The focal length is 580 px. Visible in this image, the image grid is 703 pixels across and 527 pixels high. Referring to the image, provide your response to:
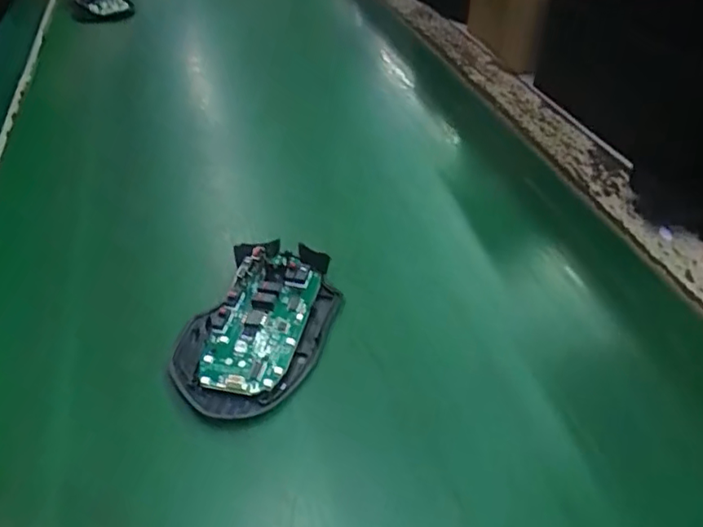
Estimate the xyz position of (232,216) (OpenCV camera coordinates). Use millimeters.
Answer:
(-329, -130, 1616)

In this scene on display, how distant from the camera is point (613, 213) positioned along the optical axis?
1.322ft

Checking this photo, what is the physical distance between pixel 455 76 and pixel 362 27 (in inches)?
17.18

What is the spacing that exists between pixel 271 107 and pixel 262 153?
132 mm

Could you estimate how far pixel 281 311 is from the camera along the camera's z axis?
0.324 meters

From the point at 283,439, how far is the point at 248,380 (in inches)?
24.43

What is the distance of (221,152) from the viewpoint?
1604mm

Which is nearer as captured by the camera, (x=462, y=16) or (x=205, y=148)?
(x=462, y=16)

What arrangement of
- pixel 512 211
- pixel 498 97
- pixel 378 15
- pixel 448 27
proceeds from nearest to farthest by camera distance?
pixel 512 211, pixel 498 97, pixel 448 27, pixel 378 15

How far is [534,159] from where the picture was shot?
18.59 inches

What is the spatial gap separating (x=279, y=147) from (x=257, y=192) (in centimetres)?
16.8

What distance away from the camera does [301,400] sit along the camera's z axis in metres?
0.845

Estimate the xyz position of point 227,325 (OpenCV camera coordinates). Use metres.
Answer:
(-0.067, 0.033, 0.317)

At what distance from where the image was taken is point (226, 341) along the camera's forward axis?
309 mm

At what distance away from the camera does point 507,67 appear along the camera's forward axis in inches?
25.25

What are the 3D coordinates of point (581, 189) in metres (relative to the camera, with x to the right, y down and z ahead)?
(0.171, -0.055, 0.433)

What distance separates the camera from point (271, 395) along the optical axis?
0.284m

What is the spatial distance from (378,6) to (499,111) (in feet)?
1.475

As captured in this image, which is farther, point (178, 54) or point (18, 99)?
point (178, 54)

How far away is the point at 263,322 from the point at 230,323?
0.73 inches

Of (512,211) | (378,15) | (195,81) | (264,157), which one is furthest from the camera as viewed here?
(195,81)

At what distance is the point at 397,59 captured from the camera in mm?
833

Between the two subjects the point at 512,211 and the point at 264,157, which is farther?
the point at 264,157
